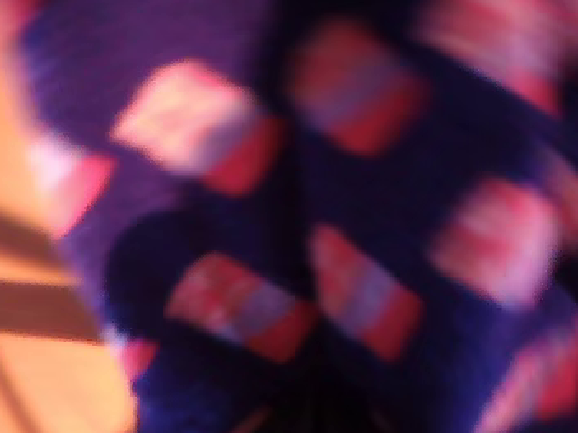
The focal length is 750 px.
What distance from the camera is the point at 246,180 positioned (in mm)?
108

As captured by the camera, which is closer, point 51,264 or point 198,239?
point 198,239

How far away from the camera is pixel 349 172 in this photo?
9.9 centimetres

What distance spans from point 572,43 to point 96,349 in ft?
0.329

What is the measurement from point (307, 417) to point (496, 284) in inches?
1.52

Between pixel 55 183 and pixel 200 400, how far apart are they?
0.132ft

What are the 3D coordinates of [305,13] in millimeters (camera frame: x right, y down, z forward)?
(2, -27, 103)

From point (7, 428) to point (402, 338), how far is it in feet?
0.322

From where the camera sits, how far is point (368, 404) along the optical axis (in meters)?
0.101

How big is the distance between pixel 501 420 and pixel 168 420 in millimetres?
48

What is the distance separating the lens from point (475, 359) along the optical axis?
0.303 feet

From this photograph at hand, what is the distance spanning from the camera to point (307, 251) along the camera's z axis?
0.346 feet

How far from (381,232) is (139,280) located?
0.128ft

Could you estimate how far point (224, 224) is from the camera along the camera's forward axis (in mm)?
110

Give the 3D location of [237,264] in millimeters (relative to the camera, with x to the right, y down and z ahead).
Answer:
(-7, 7, 110)

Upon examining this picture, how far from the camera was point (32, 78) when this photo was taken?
4.47 inches

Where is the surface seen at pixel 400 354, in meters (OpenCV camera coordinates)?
(0.014, 0.018, 0.095)

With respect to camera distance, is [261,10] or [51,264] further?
[51,264]

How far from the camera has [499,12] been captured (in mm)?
95

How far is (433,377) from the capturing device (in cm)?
9.4

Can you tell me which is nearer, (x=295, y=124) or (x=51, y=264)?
(x=295, y=124)
